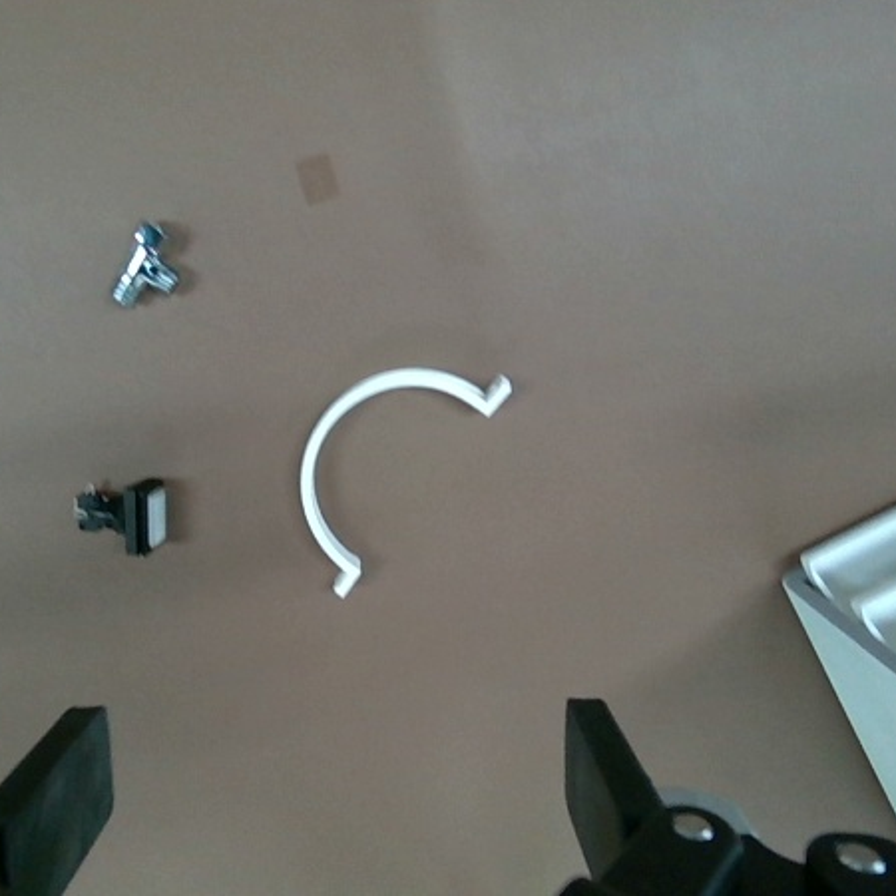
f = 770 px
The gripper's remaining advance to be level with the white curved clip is thirty-nine centimetres.
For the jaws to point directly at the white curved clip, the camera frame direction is up.
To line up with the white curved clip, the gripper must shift right.
